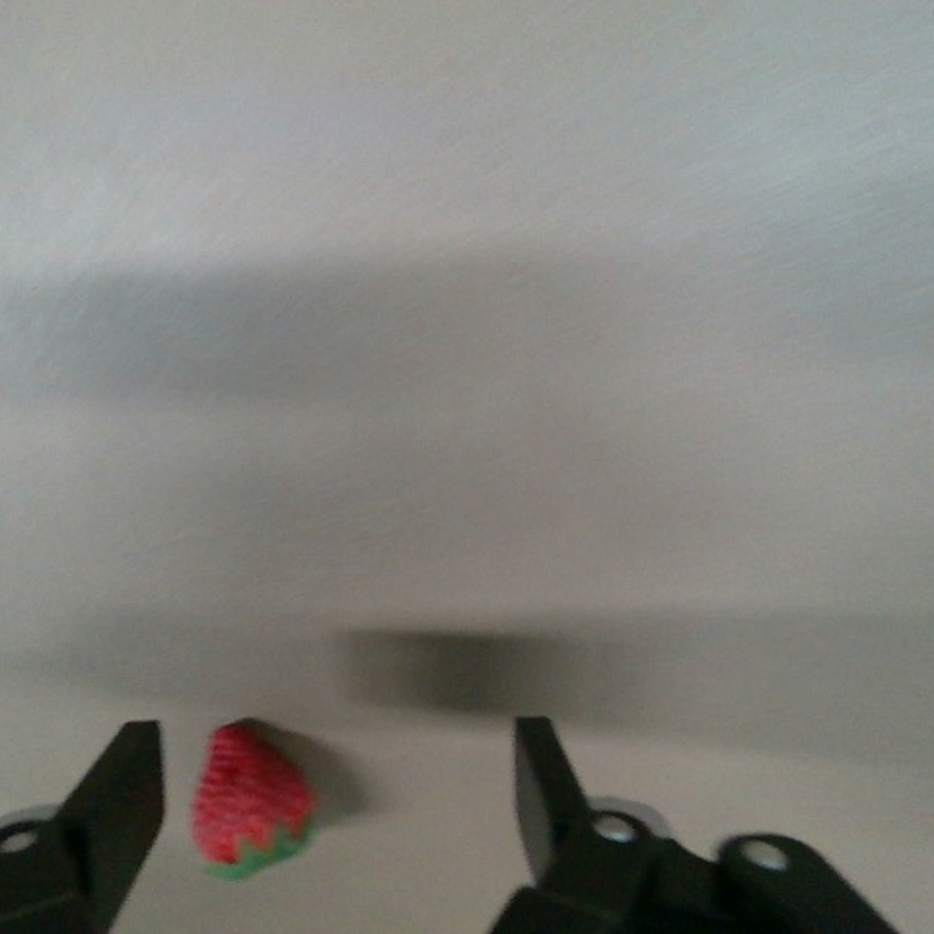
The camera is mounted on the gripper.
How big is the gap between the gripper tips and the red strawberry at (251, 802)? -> about 0.044 metres
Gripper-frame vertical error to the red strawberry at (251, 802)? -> down: 0.028 metres
